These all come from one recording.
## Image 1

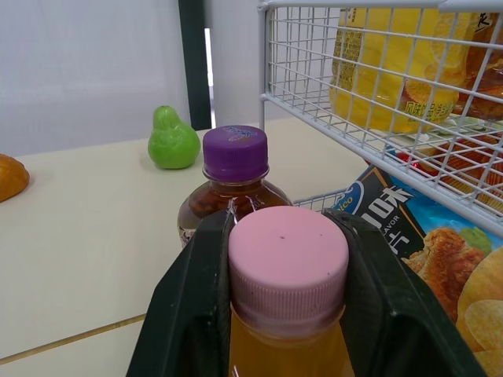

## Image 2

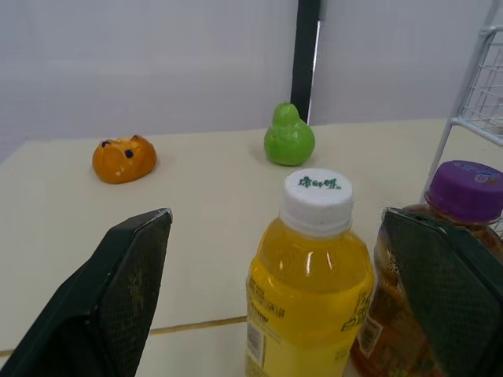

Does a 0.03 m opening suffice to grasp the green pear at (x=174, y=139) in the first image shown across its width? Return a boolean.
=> false
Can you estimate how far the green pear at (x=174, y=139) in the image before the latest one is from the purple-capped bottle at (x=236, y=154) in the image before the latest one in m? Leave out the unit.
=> 0.314
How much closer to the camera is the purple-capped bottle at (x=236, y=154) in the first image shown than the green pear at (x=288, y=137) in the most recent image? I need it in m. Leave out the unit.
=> 0.303
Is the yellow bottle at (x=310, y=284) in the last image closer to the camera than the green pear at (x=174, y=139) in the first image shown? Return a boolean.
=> true
